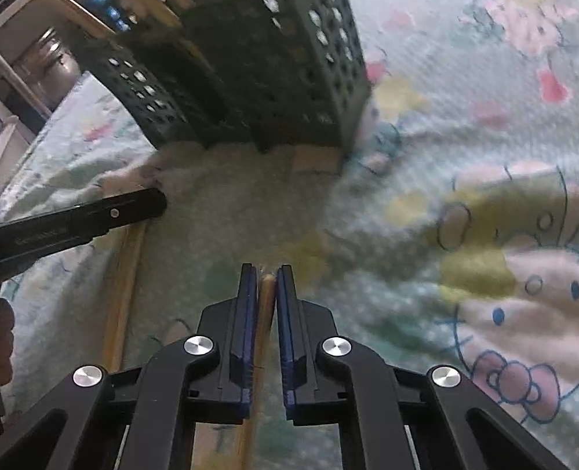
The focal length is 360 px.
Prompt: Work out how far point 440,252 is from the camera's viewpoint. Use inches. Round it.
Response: 6in

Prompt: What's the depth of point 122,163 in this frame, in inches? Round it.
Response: 11in

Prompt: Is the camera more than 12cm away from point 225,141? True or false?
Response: true

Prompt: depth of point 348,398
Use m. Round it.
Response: 0.07m

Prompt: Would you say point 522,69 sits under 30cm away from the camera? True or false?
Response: true

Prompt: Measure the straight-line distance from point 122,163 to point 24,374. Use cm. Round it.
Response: 20cm

